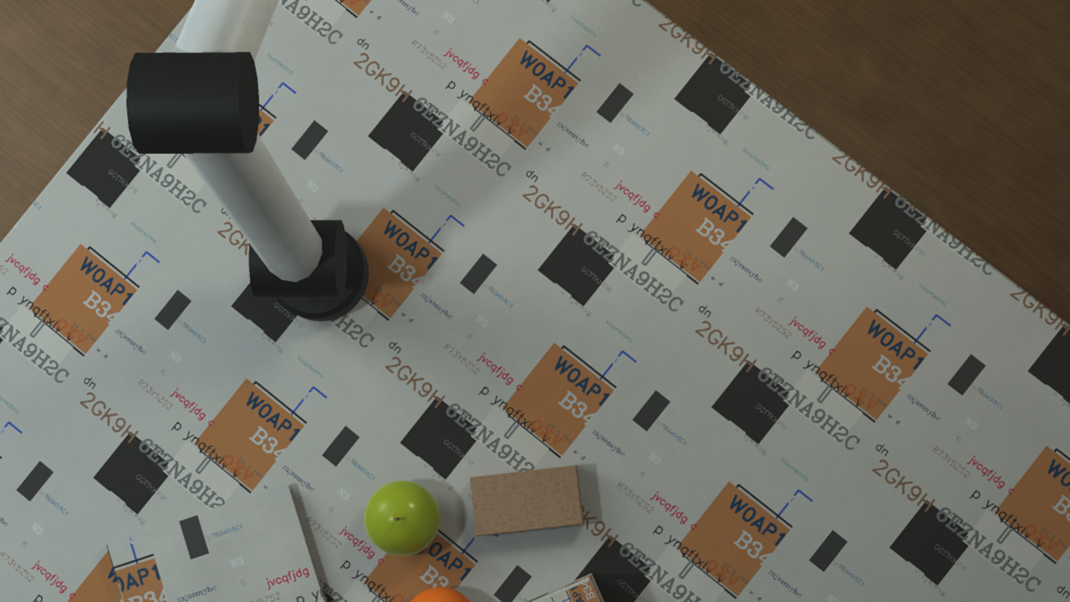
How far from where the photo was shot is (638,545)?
1561mm

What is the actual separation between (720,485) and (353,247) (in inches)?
13.96

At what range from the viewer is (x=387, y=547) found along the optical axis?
5.010 feet

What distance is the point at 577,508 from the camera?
1.54 metres

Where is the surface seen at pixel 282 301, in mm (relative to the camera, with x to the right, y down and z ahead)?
(-204, 0, 1562)

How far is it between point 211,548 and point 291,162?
32.5 cm

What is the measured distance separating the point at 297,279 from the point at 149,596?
1.009 ft

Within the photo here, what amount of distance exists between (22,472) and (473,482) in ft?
1.24

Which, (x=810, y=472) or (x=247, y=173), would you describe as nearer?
(x=247, y=173)

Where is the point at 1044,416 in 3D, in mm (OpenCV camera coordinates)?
(411, 93, 1552)

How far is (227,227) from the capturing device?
5.266 ft

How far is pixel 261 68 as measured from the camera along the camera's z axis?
1.62 m

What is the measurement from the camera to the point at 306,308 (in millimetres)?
1559

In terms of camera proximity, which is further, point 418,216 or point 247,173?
point 418,216

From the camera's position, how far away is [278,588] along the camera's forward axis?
1.56 meters

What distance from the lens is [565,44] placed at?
1.60 m

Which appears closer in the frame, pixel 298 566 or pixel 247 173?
pixel 247 173
